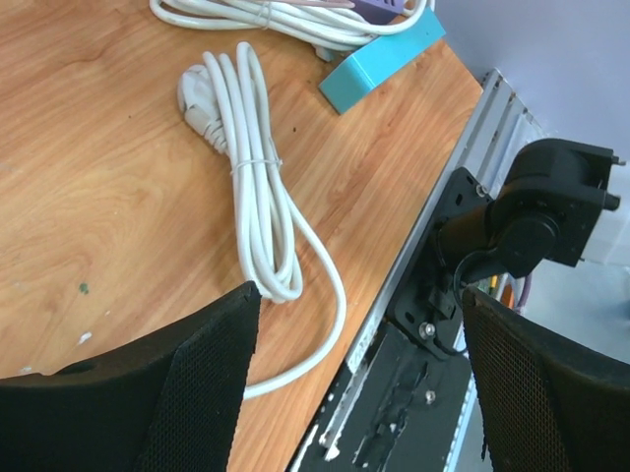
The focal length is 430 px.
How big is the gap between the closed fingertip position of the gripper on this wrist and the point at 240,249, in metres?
0.122

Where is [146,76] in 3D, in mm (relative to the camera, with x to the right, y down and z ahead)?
(-109, -104, 290)

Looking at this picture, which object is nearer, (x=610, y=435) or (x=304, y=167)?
(x=610, y=435)

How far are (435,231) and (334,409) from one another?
0.178 metres

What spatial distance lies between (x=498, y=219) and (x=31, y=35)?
31.3 cm

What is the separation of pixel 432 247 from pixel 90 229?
258 millimetres

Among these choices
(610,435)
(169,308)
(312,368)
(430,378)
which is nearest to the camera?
(610,435)

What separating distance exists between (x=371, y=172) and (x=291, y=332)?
161 mm

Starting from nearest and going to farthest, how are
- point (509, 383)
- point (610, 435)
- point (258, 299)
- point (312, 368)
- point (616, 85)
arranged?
1. point (610, 435)
2. point (509, 383)
3. point (258, 299)
4. point (312, 368)
5. point (616, 85)

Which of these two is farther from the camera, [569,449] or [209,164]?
[209,164]

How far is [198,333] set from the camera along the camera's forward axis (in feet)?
0.333

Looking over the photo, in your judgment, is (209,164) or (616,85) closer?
(209,164)

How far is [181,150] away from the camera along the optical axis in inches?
11.29

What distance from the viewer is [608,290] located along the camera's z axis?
0.549 metres

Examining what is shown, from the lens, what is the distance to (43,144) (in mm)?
247

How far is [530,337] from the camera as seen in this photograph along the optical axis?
9.2cm

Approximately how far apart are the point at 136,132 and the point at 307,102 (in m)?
0.140

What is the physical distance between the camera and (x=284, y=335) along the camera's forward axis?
0.285 meters

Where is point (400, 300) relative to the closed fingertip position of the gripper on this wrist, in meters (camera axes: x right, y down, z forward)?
(0.053, 0.032, 0.188)

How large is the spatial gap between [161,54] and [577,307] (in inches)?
20.29

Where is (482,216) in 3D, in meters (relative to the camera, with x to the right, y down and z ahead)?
(0.134, -0.015, 0.327)

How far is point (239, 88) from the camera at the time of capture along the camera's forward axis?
0.276 meters

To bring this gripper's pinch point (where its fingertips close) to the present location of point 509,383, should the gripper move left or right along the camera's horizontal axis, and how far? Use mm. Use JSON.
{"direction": "right", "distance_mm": 31}

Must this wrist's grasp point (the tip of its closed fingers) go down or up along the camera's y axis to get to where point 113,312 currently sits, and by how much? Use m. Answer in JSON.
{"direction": "down", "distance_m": 0.021}

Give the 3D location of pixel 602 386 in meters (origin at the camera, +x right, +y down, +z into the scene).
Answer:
(0.044, 0.023, 0.060)

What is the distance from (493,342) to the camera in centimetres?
11.0

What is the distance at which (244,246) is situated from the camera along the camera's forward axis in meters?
0.255
